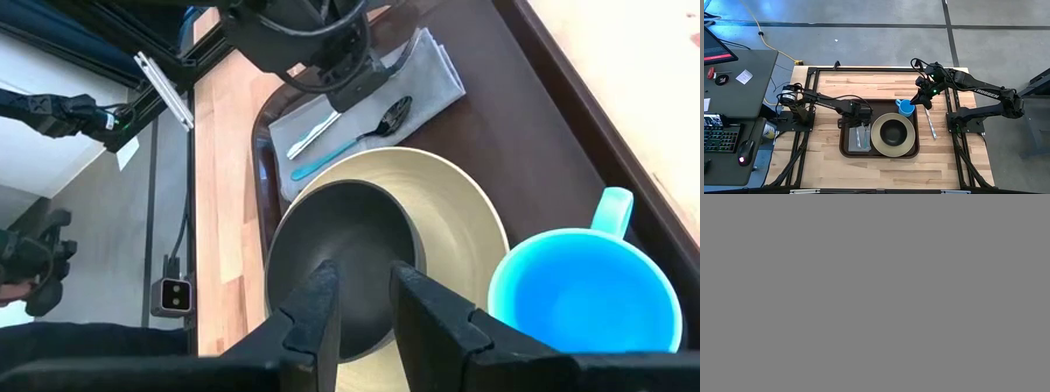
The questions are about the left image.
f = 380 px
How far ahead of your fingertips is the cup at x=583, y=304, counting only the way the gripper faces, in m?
About 0.119 metres.
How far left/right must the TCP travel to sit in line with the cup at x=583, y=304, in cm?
From here, 15.7 centimetres to the right.
